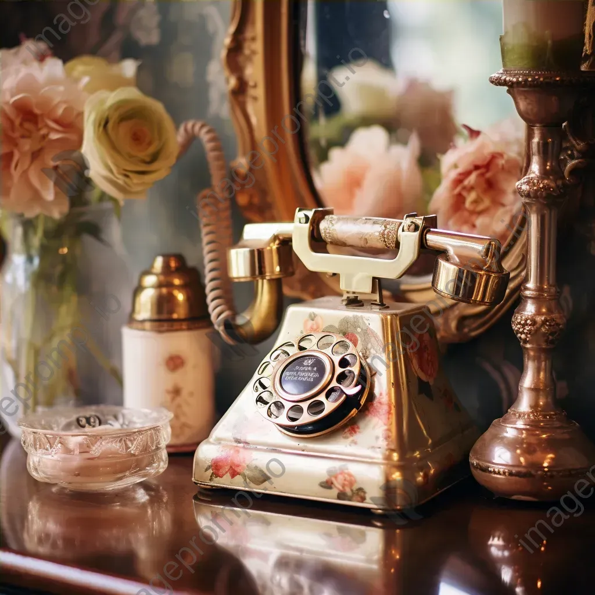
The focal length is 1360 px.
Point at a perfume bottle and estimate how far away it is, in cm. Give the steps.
Pixel: (170, 350)
Opposite edges: (161, 255), (180, 450)
Span in the image = sqrt((180 - 161)^2 + (450 - 255)^2) = 196 px
True span: about 16.8 cm
Depth = focal length * true span / span in the image = 1360 * 16.8 / 196 = 116.6 cm
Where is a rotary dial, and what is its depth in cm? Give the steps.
Pixel: (312, 383)
Opposite edges: (255, 405), (365, 365)
Span in the image = sqrt((365 - 255)^2 + (405 - 365)^2) = 117 px
True span: about 8.7 cm
Depth = focal length * true span / span in the image = 1360 * 8.7 / 117 = 101.1 cm
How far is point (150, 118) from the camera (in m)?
1.177
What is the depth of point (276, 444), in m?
1.006
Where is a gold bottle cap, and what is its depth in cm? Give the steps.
Pixel: (169, 297)
Opposite edges: (151, 330), (187, 264)
Span in the image = sqrt((187 - 151)^2 + (330 - 264)^2) = 75 px
True span: about 6.4 cm
Depth = focal length * true span / span in the image = 1360 * 6.4 / 75 = 116.1 cm
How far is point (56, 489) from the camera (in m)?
1.068
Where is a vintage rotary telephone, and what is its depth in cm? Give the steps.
Pixel: (344, 363)
Opposite edges: (318, 498), (372, 218)
Span in the image = sqrt((372 - 318)^2 + (498 - 218)^2) = 285 px
True span: about 21.2 cm
Depth = focal length * true span / span in the image = 1360 * 21.2 / 285 = 101.2 cm
